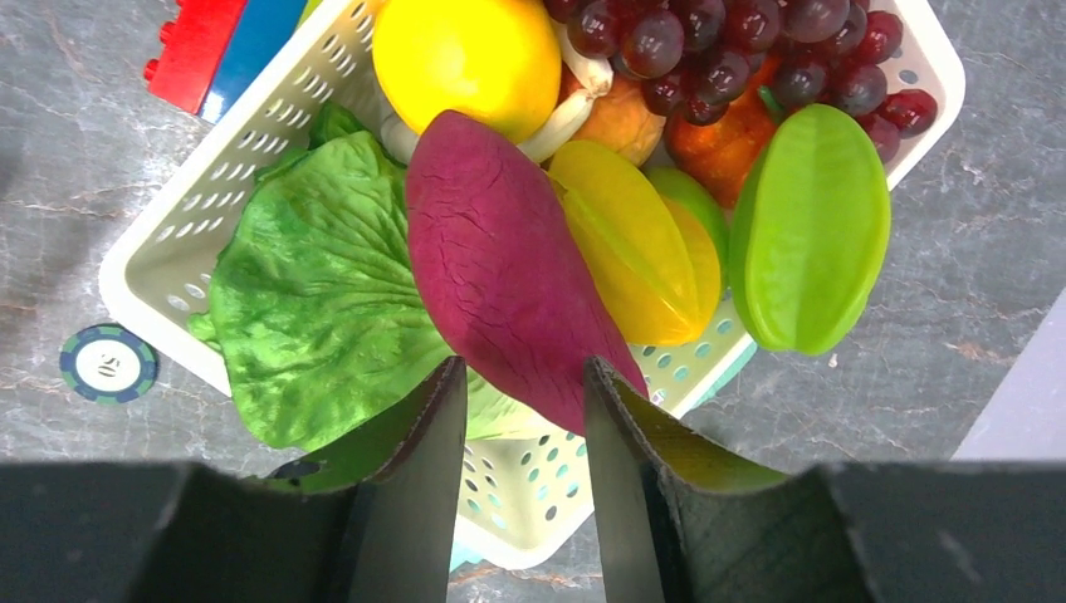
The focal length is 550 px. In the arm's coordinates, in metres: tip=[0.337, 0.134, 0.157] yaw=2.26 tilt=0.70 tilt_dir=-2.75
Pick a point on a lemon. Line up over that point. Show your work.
Lemon: at (468, 57)
Spot straight below the gripper: (524, 364)
Offset right in the image ≈ -0.008 m
Offset up in the image ≈ 0.088 m
Image right, in the arm's axes = (cos(yaw), sin(yaw)) = (cos(2.26), sin(2.26)) = (-0.636, 0.772)
Image up, in the arm's axes = (-sin(yaw), cos(yaw)) = (-0.772, -0.636)
Move = offset right × image right + offset up × image up = -0.008 × (-0.636, 0.772) + 0.088 × (-0.772, -0.636) = (-0.063, -0.062) m
Target = tip + move = (0.337, 0.134) + (-0.063, -0.062) = (0.274, 0.072) m
Length of the move = √((-0.063)² + (-0.062)²) = 0.088 m
Lined up to begin with (within 0.02 m)? 0.088 ≥ 0.02, so no
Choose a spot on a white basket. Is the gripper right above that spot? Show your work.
White basket: at (527, 495)
Spot straight below the gripper: (524, 364)
Offset right in the image ≈ 0.025 m
Offset up in the image ≈ -0.107 m
Image right, in the arm's axes = (cos(yaw), sin(yaw)) = (cos(2.26), sin(2.26)) = (-0.636, 0.772)
Image up, in the arm's axes = (-sin(yaw), cos(yaw)) = (-0.772, -0.636)
Move = offset right × image right + offset up × image up = 0.025 × (-0.636, 0.772) + (-0.107) × (-0.772, -0.636) = (0.067, 0.087) m
Target = tip + move = (0.337, 0.134) + (0.067, 0.087) = (0.404, 0.221) m
Length of the move = √(0.067² + 0.087²) = 0.110 m
Lined up (within 0.02 m)? 0.110 ≥ 0.02, so no
